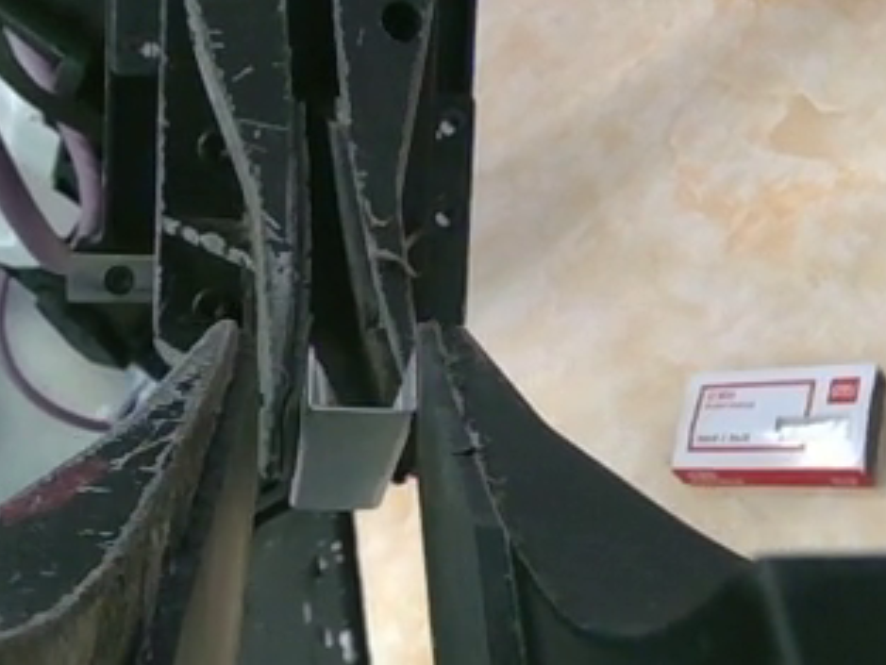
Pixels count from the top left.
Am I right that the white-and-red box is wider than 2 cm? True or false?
True.
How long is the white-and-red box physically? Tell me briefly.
It measures roughly 6.8 cm.
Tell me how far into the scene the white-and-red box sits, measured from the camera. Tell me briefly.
The depth is 40.7 cm.
